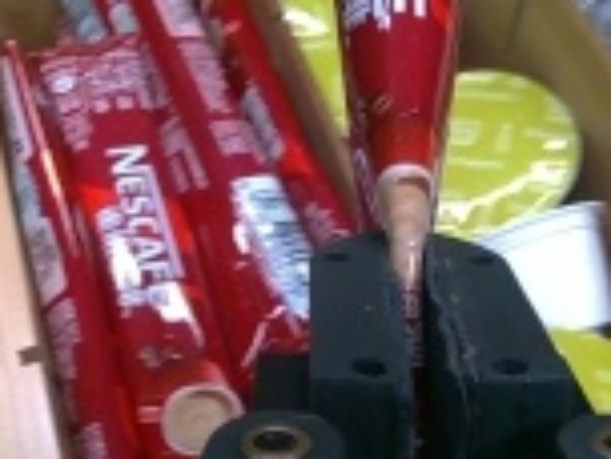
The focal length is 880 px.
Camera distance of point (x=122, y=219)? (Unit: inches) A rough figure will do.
approx. 7 inches

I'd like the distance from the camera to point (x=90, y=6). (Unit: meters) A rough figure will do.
approx. 0.24 meters

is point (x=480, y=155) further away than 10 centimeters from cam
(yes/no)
yes

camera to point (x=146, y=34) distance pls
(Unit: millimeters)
approx. 214 millimeters

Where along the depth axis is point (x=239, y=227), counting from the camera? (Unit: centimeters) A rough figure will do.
approx. 19 centimeters

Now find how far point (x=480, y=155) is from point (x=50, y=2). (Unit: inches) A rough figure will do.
approx. 5 inches

